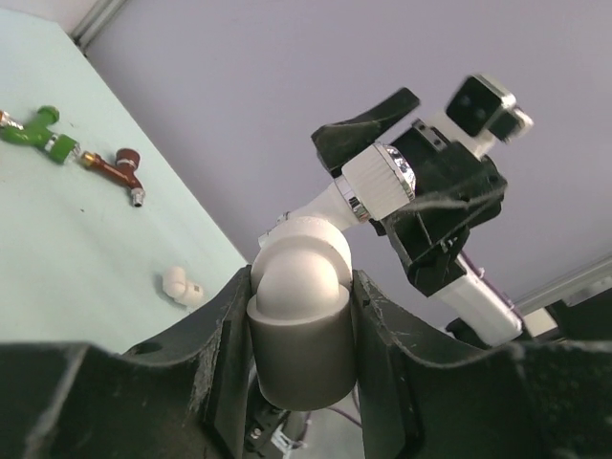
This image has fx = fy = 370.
true distance the spot at 150,294 to the spot at 191,49: 52.2 cm.
true distance the spot at 215,34 to the spot at 579,93: 70.5 cm.
true distance the spot at 543,142 to the spot at 287,375: 78.5 cm.
the spot at 543,142 minus the spot at 287,375 depth: 59.9 cm.
the spot at 215,34 z distance from camera: 75.6 cm.
farther from viewpoint the spot at 150,294 vs the spot at 191,49: The spot at 191,49.
the spot at 579,93 range from camera: 67.8 cm.
camera depth of the spot at 161,300: 56.0 cm.
